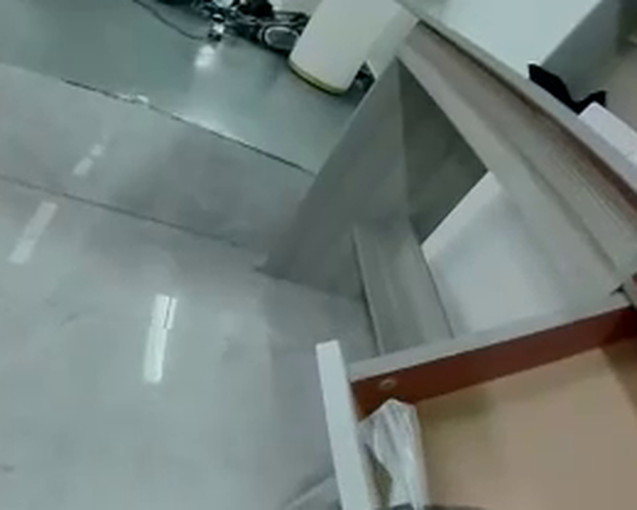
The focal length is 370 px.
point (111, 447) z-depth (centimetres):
57
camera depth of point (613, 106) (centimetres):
63
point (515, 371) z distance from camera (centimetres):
23
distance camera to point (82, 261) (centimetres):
84
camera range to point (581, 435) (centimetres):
19
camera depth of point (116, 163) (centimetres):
90
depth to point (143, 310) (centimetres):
82
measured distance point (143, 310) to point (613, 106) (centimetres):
113
